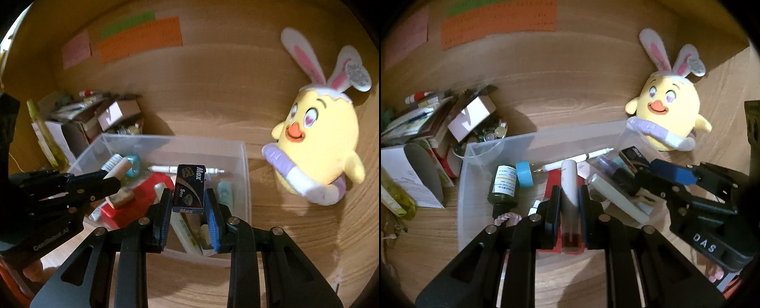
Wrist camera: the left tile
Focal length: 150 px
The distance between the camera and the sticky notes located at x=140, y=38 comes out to 0.21 m.
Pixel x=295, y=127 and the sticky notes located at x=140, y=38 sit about 0.32 m from each other.
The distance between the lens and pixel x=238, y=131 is 0.30 m.
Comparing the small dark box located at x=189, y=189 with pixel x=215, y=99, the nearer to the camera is the small dark box located at x=189, y=189.
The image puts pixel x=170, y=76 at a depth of 0.26 m.
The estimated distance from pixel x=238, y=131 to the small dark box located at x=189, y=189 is 0.22 m.
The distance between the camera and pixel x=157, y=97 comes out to 0.30 m.
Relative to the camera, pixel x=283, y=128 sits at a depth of 0.20 m.
